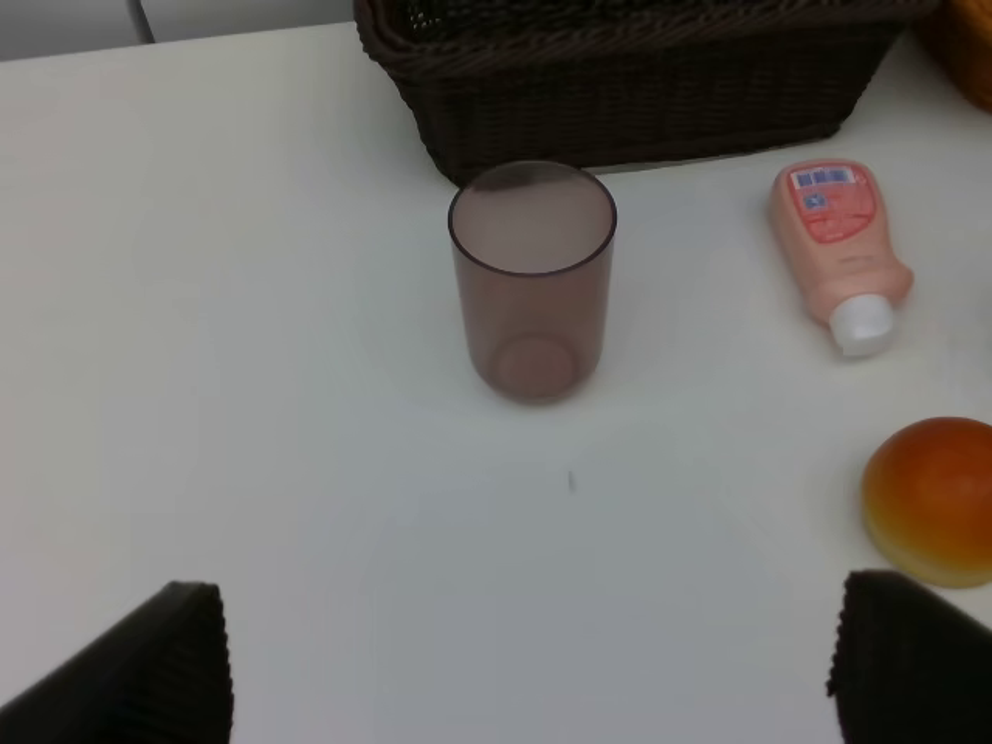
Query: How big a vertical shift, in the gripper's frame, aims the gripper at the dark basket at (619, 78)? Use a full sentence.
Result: To bring the jaws onto the dark basket vertically in the wrist view, the gripper should travel 0.029 m up.
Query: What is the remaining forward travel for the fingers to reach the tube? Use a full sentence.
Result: The gripper's remaining advance to be level with the tube is 0.329 m.
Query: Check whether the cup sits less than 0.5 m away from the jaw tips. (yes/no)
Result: Yes.
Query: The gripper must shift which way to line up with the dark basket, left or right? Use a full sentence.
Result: With the gripper as reference, the dark basket sits to the right.
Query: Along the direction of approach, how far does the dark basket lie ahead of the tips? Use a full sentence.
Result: The forward distance from the fingertips along the tool axis to the dark basket is 0.385 m.
